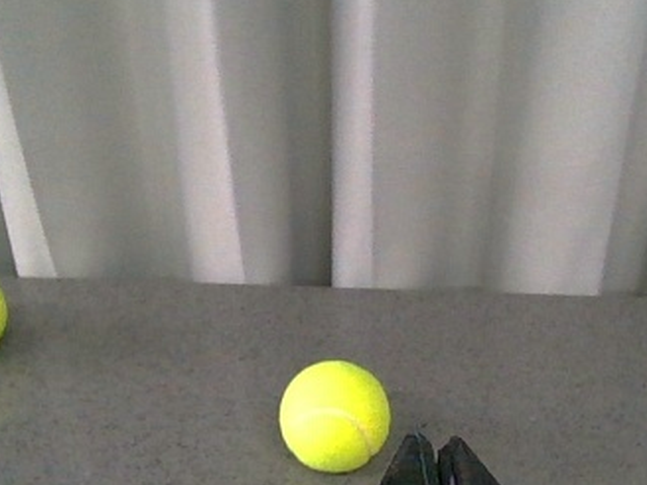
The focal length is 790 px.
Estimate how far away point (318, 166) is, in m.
0.674
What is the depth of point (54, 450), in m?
0.514
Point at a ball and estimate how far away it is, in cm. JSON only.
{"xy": [336, 411], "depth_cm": 46.5}
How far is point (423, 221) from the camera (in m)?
0.673
